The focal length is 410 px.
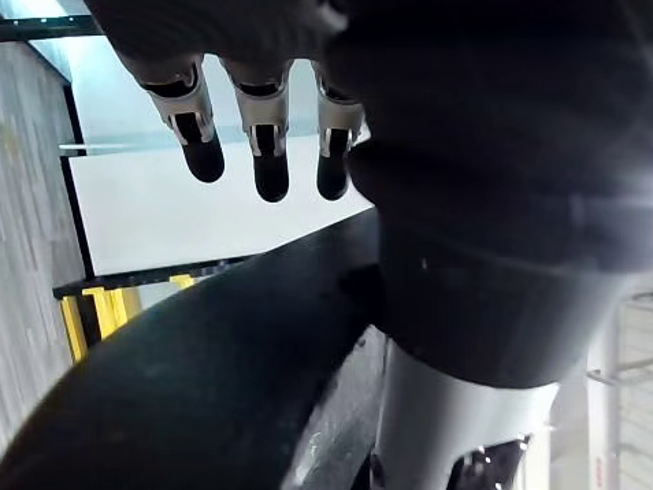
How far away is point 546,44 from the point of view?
0.048 meters

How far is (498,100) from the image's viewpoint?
52 mm

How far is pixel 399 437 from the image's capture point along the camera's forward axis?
3.82 inches

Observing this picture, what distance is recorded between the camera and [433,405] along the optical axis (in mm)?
87

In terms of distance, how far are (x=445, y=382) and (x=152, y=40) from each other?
0.091 m

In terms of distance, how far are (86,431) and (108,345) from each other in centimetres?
1.7

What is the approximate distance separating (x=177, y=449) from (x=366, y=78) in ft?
0.203

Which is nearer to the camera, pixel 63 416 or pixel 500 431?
pixel 63 416

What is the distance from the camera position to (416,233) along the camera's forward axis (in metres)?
0.066

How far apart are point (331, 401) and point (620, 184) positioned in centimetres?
6.1

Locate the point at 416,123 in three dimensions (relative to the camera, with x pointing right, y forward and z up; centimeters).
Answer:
(1.3, 6.0, 1.8)

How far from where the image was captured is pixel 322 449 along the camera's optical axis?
0.276 ft

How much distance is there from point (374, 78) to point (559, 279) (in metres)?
0.042

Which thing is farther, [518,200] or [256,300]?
[256,300]

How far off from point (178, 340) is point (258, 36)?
2.29 inches

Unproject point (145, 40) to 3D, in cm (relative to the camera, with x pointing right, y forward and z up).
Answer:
(-3.7, 8.7, 4.2)

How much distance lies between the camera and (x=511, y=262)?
6.2 cm

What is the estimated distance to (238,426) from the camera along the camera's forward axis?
66mm

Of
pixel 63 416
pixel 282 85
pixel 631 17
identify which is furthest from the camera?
pixel 282 85

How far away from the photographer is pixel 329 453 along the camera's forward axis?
0.092 meters

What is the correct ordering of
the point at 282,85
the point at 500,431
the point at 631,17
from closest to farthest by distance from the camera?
the point at 631,17 → the point at 500,431 → the point at 282,85

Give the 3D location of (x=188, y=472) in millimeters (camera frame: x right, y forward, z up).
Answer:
(-20, 61, -33)

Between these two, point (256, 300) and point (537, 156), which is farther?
point (256, 300)
